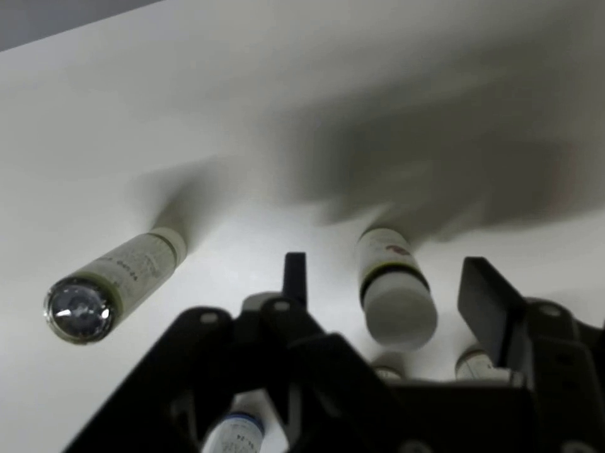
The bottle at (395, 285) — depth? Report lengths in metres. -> 0.142 metres.
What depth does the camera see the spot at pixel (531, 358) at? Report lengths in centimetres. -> It's roughly 9.5 centimetres from the lens.
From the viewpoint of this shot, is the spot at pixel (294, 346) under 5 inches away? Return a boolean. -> true
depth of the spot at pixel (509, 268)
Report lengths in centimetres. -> The camera is 21.2 centimetres from the spot at pixel (509, 268).
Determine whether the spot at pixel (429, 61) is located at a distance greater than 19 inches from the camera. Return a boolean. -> false
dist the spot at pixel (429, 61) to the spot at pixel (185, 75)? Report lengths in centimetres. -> About 10.6 centimetres.
